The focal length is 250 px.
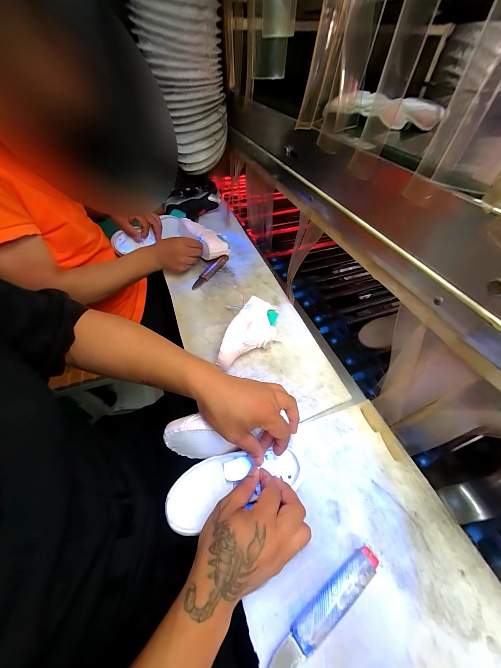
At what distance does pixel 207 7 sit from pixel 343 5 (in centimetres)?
41.8

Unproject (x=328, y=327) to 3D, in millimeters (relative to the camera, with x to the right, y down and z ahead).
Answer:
(194, -16, 618)

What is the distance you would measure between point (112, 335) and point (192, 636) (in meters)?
0.325

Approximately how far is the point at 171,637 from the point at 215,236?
0.720 metres

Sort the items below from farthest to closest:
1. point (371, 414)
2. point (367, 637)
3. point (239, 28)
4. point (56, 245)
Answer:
point (239, 28) → point (56, 245) → point (371, 414) → point (367, 637)

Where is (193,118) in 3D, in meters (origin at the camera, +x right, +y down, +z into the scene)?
(-0.159, -0.596, 0.685)

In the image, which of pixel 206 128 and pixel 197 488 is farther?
pixel 206 128

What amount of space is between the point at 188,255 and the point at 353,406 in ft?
1.659

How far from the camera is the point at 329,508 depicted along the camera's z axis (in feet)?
1.120

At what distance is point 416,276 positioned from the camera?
0.314 meters

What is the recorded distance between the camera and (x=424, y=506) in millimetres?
344

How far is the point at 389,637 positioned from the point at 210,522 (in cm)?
22.7

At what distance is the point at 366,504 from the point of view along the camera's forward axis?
1.134ft

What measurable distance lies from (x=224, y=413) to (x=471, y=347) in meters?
0.289

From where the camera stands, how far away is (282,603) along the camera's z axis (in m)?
0.285

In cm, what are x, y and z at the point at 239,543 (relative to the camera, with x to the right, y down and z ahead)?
(-1.1, 21.7, 25.6)

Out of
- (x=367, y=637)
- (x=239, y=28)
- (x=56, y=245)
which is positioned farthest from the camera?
(x=239, y=28)

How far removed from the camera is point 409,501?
34.8 cm

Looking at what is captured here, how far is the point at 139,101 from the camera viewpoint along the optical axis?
629 mm

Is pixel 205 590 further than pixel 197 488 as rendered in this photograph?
No

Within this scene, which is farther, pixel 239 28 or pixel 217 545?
pixel 239 28

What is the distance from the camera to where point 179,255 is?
1.997 ft

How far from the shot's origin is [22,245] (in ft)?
1.434
